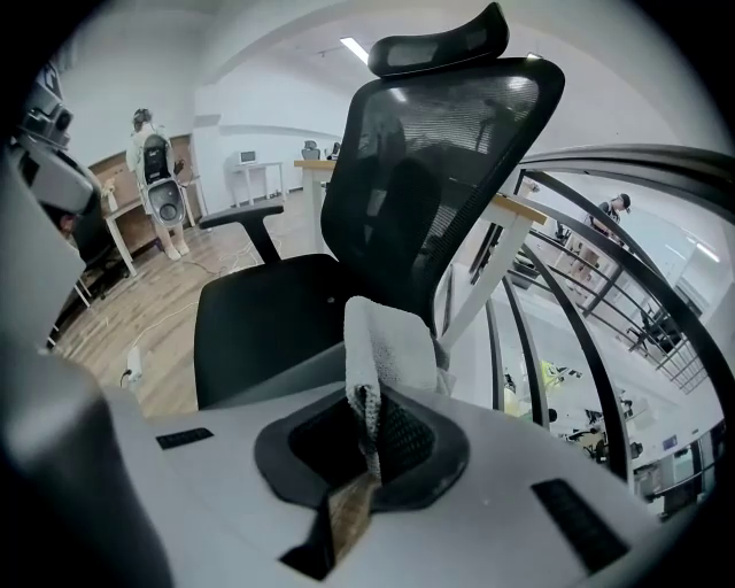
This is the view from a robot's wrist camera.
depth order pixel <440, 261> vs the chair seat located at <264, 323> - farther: the chair seat located at <264, 323>
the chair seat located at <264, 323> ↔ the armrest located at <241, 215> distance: 31.0 centimetres
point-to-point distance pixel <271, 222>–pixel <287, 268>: 207.3 centimetres
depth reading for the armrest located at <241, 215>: 39.0 centimetres
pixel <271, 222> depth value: 204.6 centimetres
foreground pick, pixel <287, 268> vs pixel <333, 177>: pixel <333, 177>
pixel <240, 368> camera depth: 27.6 centimetres
